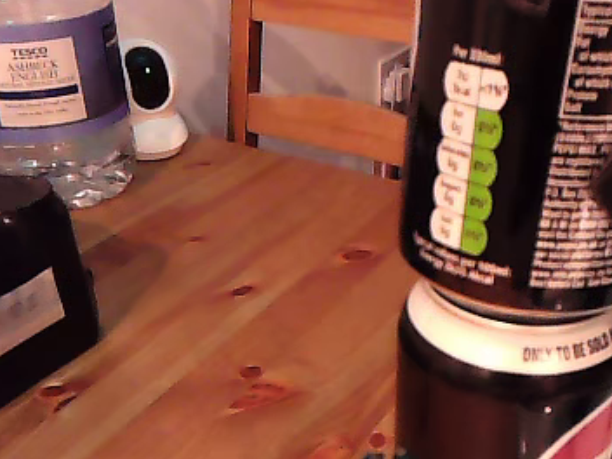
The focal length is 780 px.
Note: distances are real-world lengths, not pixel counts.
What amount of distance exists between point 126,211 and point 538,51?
0.648 meters

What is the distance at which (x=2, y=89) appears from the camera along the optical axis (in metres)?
0.692

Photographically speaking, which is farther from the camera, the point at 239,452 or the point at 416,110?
the point at 239,452

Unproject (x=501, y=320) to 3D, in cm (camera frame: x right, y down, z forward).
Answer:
(4.6, 2.1, 18.2)

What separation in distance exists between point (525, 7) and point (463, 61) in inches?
0.63

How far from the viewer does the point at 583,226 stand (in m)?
0.163

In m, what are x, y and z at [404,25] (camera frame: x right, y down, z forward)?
(0.107, -0.219, 0.868)

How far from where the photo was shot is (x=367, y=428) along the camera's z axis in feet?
1.581

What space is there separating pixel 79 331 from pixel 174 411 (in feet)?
0.330

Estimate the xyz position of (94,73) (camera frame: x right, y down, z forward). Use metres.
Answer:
(-0.183, -0.134, 0.720)

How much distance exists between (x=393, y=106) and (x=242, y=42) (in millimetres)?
618

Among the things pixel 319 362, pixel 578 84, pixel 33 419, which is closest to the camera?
pixel 578 84

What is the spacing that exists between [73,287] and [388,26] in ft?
1.603

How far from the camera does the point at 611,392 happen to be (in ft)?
0.616

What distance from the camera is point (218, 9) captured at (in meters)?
1.059

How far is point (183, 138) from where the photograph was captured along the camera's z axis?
875mm

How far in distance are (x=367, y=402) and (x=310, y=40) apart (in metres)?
0.867

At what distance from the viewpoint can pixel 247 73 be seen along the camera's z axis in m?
0.977

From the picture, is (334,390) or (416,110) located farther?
(334,390)

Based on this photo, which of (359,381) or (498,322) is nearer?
(498,322)

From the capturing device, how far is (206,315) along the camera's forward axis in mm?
600

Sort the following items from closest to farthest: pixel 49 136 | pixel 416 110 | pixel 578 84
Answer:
pixel 578 84 < pixel 416 110 < pixel 49 136

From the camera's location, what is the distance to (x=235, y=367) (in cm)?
54.4
